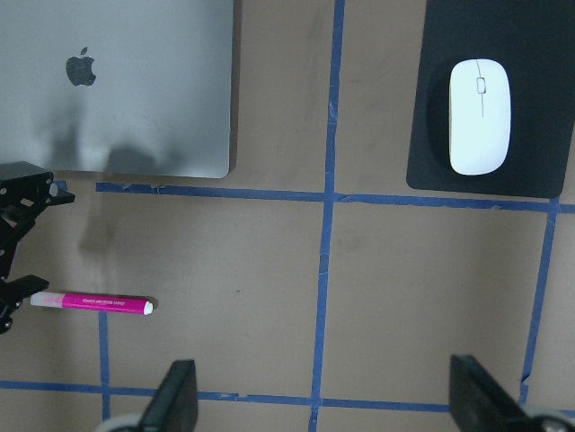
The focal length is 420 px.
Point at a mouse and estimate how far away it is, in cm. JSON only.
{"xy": [480, 96], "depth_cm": 40.0}
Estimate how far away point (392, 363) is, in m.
0.476
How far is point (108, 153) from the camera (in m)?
0.433
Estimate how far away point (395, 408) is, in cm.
48.6
